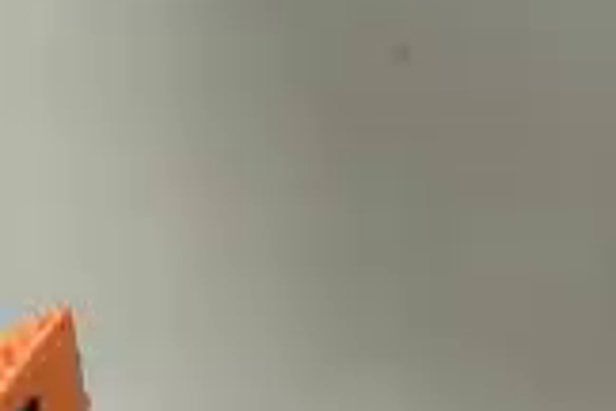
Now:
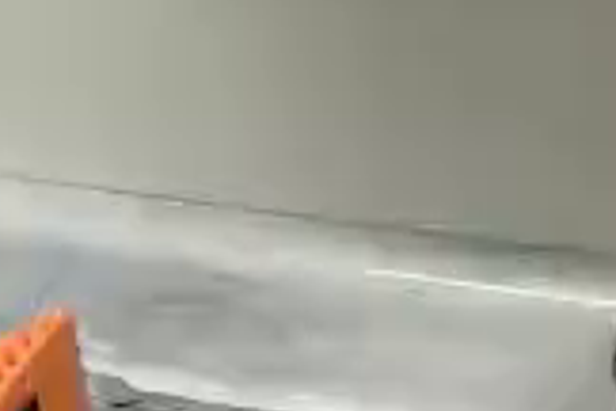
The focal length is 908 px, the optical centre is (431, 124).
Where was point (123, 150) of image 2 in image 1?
[99, 384]
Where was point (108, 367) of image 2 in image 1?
out of view
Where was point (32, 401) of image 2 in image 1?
on the gripper
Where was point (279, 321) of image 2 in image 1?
out of view
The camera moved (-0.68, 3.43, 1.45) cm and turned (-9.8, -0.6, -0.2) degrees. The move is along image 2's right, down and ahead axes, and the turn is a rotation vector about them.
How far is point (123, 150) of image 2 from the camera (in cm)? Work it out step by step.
In image 1: (99, 384)
Lens distortion: small
Corrected for the turn = (99, 384) rotated by (9.8, 0.6, 0.2) degrees = (120, 221)
Parallax in y = 221 − 150 = 71 px
Pixels from centre = 221 − 124 = 97 px
Depth = (focal length × move down − pixels from centre × move ahead) / parallax = (908 × 3.43 − 97 × 1.45) / 71 = (3114.44 − 140.65) / 71 = 2973.79 / 71 = 41.9 cm
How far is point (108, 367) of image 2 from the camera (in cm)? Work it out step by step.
In image 1: out of view, so can't triangulate
Depth ≈ 46.4 cm
